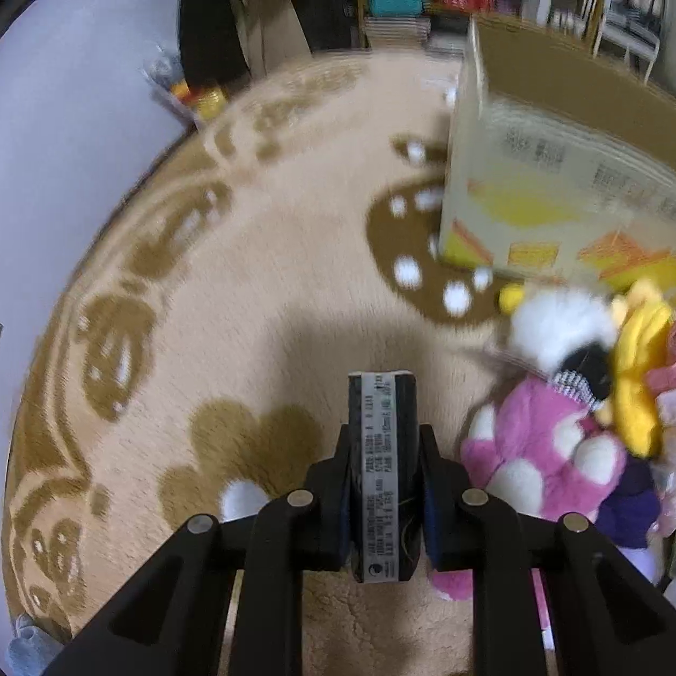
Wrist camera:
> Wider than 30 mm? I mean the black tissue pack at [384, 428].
no
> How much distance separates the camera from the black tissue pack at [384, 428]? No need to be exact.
about 8 cm
